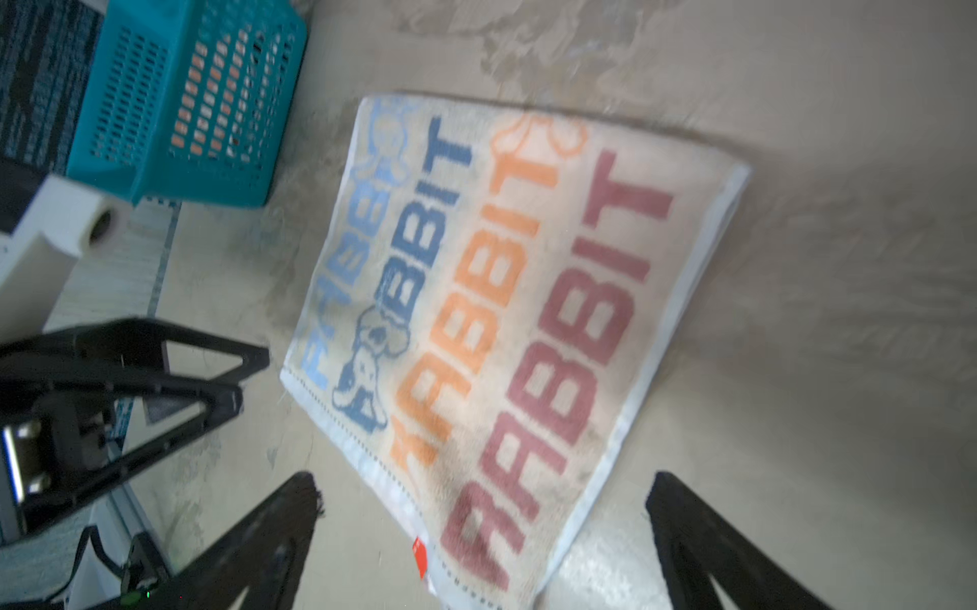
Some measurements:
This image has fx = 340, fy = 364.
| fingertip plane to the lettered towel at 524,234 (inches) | 5.3 |
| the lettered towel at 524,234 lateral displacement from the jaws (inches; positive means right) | +1.0 |
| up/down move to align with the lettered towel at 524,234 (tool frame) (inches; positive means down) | -1.1 |
